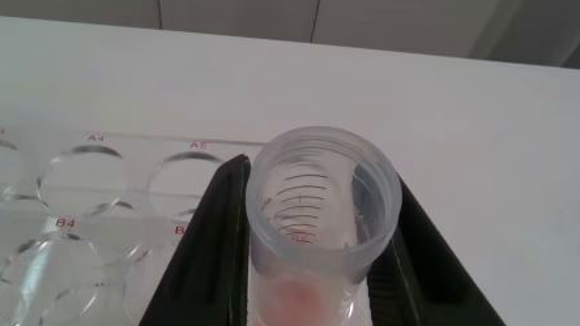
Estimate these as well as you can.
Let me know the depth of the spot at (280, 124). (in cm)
approximately 25.4cm
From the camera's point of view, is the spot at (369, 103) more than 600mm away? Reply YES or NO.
NO
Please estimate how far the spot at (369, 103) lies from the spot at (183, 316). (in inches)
approximately 8.8in
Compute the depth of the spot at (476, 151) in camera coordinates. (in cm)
approximately 26.0cm
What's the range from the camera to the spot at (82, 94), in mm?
approximately 251mm
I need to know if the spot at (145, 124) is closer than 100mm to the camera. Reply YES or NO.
NO
